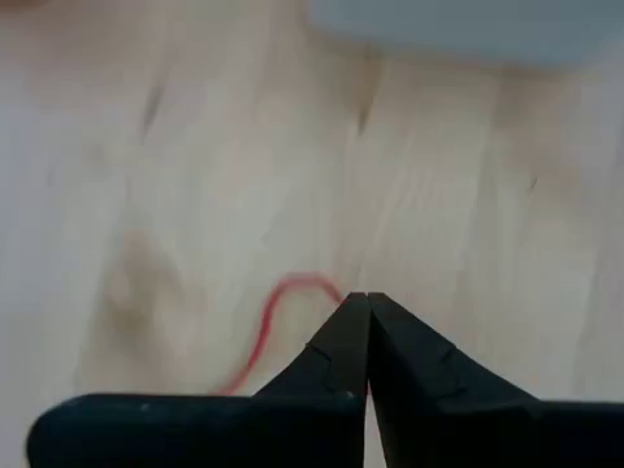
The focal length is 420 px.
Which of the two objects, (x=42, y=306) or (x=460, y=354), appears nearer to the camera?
(x=460, y=354)

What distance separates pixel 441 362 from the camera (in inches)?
2.70

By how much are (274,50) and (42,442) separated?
0.539ft

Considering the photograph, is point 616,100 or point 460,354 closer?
point 460,354

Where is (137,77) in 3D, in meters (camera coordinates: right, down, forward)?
(-0.073, -0.065, 0.176)

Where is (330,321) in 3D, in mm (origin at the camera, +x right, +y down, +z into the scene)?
(4, 18, 86)

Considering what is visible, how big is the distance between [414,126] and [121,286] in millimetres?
133

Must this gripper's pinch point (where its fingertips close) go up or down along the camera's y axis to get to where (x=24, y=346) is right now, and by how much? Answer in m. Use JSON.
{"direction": "down", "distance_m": 0.026}

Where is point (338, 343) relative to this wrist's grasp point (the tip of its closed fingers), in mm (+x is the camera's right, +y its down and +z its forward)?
(-6, 0, -33)

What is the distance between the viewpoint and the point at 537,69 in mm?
161

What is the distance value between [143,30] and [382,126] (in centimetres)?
10.8

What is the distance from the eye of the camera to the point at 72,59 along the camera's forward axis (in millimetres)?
179

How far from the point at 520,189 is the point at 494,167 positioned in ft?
0.042

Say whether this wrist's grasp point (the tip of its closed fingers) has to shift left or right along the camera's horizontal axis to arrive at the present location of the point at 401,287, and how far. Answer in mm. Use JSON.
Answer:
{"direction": "right", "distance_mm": 23}

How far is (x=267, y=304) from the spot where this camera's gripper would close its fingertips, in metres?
0.062

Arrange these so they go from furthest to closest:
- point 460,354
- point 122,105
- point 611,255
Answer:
point 122,105
point 611,255
point 460,354

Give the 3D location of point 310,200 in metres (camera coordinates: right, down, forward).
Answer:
(-0.001, -0.013, 0.165)

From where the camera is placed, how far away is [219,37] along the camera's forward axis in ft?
0.570

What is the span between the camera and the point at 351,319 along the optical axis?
89 mm

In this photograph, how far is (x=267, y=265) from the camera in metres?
0.165

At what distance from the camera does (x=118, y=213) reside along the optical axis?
172mm

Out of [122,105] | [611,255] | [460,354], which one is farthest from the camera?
[122,105]

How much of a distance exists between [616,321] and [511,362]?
41mm

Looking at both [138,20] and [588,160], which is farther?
[138,20]

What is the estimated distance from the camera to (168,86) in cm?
17.4

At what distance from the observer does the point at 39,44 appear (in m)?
0.181

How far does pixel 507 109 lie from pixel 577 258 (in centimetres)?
6.2
